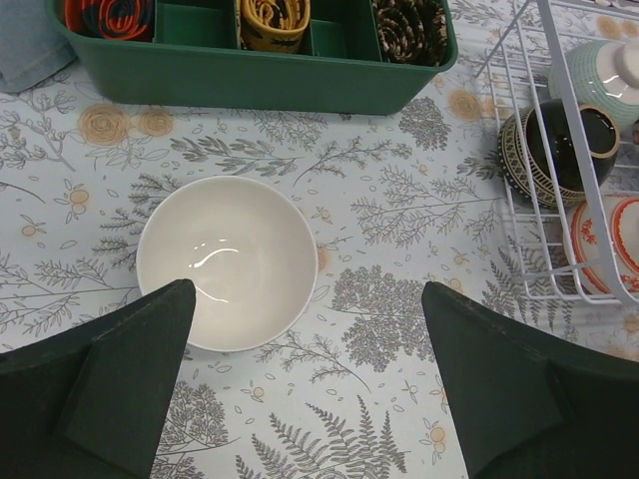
Operator: how far is it the dark bowl at (559, 145) to the point at (550, 291)
In millimetres, please. Reply in plain English.
Robot: Estimated: 145mm.
Operator: Any plain white bowl in view?
Robot: yes
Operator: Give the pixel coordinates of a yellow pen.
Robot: I don't see any yellow pen in this image.
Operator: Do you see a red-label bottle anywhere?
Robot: no
Operator: Checking: how far is the red-and-white dish from my camera right now (millimetres)? Reply in plain English.
Robot: The red-and-white dish sits about 348mm away.
